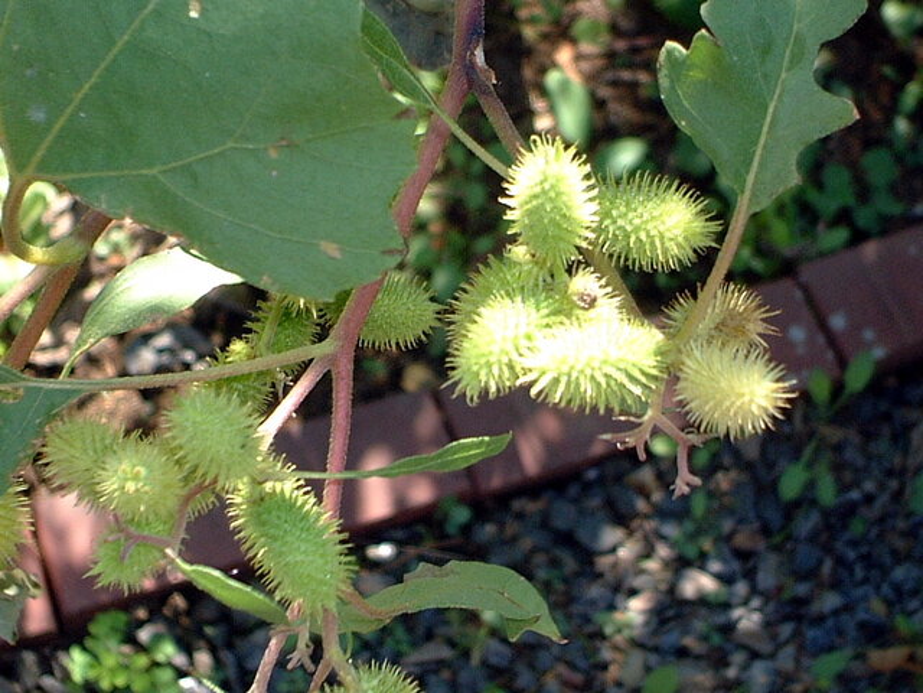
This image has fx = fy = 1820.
> The green leaf near (459, 595) is how far from the camera?
34.8 cm
> Check: the hairy stem near (343, 389) nearer than 80 cm to camera? True or false?
True
> Give me the range from the camera to the thorny seed pod near (551, 201).
32.1 cm
> Not the pixel distance, the real one: how far is the thorny seed pod near (551, 201) from the spot at pixel (244, 110)?
5.6 cm
> More than 50 cm between the camera and the plant stalk near (716, 272)? True or false?
False
> The spot at pixel (244, 110) — depth?
30.7 cm
